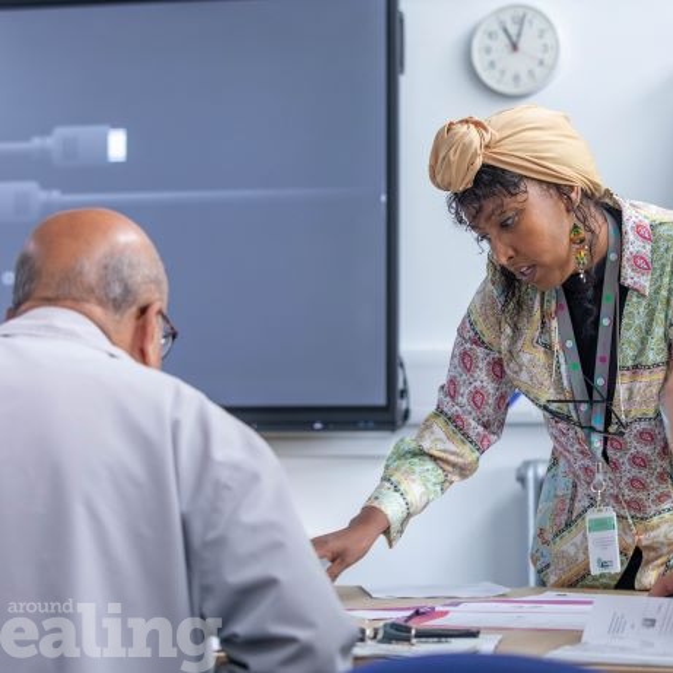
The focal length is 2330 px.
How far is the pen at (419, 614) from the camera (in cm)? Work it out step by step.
Edge pixels: (403, 621), (433, 606)
Actual span parallel to the image plane ≈ 5.0 cm
Apparent span = √((433 − 403)² + (621 − 606)²) = 34 px
Depth = focal length × actual span ÷ apparent span = 2330 × 5.0 ÷ 34 = 342.6 cm
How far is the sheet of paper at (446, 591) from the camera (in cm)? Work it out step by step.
Edge pixels: (368, 593), (511, 589)
Actual span parallel to the image plane ≈ 22.8 cm
Apparent span = √((511 − 368)² + (593 − 589)²) = 143 px
Depth = focal length × actual span ÷ apparent span = 2330 × 22.8 ÷ 143 = 371.5 cm
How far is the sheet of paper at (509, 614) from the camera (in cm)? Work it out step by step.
Edge pixels: (424, 616), (588, 618)
Actual span parallel to the image plane ≈ 24.2 cm
Apparent span = √((588 − 424)² + (618 − 616)²) = 164 px
Depth = focal length × actual span ÷ apparent span = 2330 × 24.2 ÷ 164 = 343.8 cm
